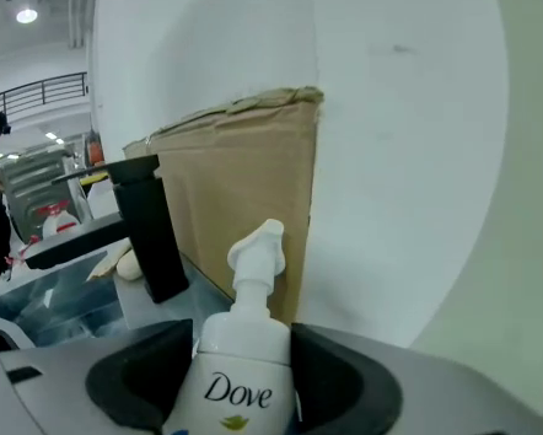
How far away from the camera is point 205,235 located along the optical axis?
8.10 inches

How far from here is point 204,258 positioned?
0.745 feet

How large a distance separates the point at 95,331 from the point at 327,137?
0.53m

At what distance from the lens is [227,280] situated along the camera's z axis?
7.87 inches

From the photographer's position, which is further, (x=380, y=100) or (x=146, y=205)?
(x=146, y=205)

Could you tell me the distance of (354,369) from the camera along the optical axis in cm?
4.8

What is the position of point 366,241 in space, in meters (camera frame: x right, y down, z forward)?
(0.053, 0.012, 0.098)

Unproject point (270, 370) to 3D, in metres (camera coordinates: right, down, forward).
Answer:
(0.002, 0.064, 0.063)

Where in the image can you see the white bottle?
(237, 411)

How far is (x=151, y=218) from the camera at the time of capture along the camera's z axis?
6.50 inches

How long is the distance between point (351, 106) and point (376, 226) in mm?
61

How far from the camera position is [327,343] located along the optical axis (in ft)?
0.21

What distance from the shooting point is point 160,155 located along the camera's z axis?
243 millimetres

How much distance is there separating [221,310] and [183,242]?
131 millimetres

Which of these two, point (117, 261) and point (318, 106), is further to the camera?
point (117, 261)

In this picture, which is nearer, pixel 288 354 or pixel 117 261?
pixel 288 354

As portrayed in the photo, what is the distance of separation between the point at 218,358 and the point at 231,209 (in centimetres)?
11.5

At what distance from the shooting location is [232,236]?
0.547 ft
